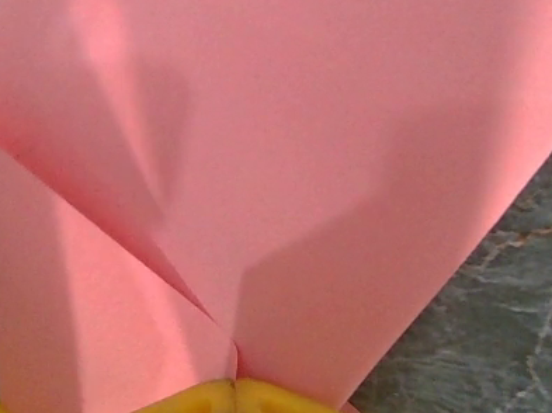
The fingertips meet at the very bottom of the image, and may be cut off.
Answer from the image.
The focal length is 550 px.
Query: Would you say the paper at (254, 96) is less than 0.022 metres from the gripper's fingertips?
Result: nope
